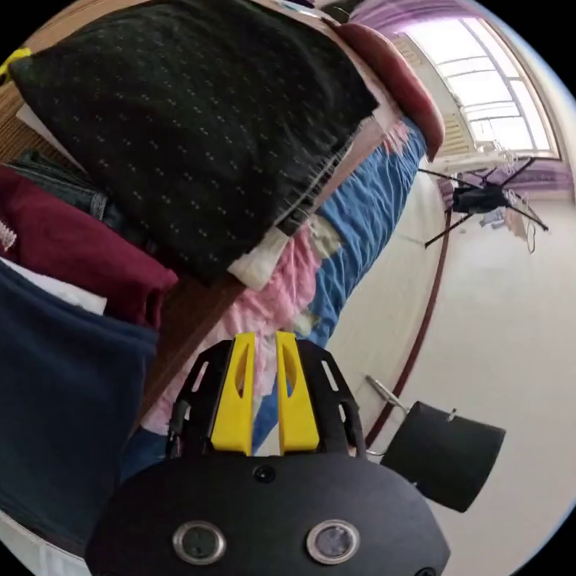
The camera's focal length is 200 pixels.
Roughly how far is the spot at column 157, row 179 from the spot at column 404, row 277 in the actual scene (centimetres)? about 210cm
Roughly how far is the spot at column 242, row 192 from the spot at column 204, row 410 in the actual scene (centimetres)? about 19cm
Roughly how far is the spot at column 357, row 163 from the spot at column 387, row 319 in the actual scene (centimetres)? about 155cm
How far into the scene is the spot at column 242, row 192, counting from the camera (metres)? about 0.19m
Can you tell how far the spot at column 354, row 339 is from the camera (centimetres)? about 139cm
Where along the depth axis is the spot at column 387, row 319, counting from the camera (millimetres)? about 1647mm
